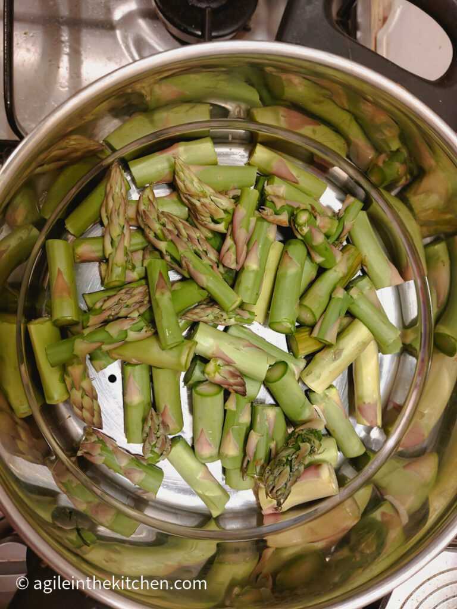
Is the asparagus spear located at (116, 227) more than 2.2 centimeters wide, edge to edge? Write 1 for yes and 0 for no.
0
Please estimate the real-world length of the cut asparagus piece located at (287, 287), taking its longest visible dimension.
approximately 3.8 centimeters
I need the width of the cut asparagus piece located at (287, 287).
approximately 1.1 centimeters
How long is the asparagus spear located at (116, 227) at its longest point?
approximately 5.0 centimeters
